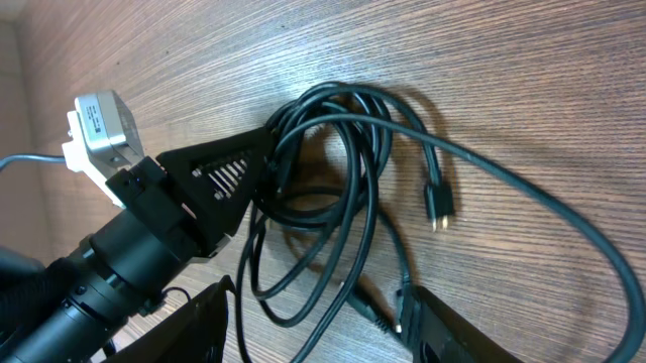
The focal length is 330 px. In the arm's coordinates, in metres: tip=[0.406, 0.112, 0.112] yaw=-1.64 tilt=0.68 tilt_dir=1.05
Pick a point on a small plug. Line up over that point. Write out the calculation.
Small plug: pixel (438, 193)
Spot straight below the gripper: (439, 218)
Offset right in the picture ≈ -0.002 m
Offset up in the picture ≈ 0.014 m
Picture right, in the arm's axes = (cos(yaw), sin(yaw)) = (cos(-1.64), sin(-1.64)) = (-0.069, -0.998)
Picture up, in the arm's axes = (-sin(yaw), cos(yaw)) = (0.998, -0.069)
Move = offset right × picture right + offset up × picture up = -0.002 × (-0.069, -0.998) + 0.014 × (0.998, -0.069) = (0.014, 0.001) m
Target = tip + move = (0.406, 0.112) + (0.014, 0.001) = (0.420, 0.113) m
Distance to move = √(0.014² + 0.001²) = 0.014 m
Lined up before the move (within 0.02 m)? 0.014 < 0.02, so yes
